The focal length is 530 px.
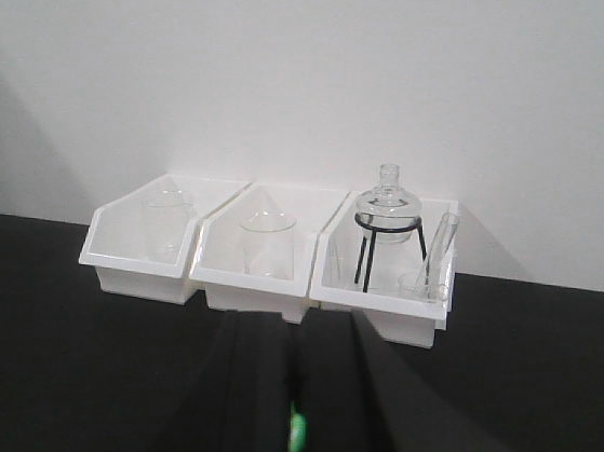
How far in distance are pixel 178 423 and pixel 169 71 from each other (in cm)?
80.9

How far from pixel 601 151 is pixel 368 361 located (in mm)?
707

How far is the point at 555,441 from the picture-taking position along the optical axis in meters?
0.49

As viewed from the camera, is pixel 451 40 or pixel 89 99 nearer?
pixel 451 40

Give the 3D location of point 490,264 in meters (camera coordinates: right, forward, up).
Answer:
(0.271, 0.781, -0.056)

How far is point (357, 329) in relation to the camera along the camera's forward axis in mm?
107

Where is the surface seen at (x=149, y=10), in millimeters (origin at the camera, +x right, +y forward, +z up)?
(-229, 792, 326)

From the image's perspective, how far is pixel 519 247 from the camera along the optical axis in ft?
2.49

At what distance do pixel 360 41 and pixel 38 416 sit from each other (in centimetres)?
58.5

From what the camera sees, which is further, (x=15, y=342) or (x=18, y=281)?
(x=18, y=281)

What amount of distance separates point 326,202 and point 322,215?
0.83 inches

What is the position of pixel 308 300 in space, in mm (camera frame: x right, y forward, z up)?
(7, 642, -89)

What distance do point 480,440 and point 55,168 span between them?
1.00 meters

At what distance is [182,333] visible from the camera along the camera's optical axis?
64.5 centimetres

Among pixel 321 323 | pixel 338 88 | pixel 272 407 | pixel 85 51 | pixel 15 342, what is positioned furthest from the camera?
pixel 85 51

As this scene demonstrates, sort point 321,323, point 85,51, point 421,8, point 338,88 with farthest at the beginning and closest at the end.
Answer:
point 85,51 > point 338,88 > point 421,8 > point 321,323

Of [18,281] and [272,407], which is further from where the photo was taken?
[18,281]

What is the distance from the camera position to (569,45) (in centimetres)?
65.4

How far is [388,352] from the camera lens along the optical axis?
0.327ft

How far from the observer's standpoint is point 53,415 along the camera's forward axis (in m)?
0.52

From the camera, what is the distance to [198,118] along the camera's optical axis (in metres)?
0.83

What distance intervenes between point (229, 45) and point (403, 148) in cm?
29.6

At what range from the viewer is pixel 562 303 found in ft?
2.35
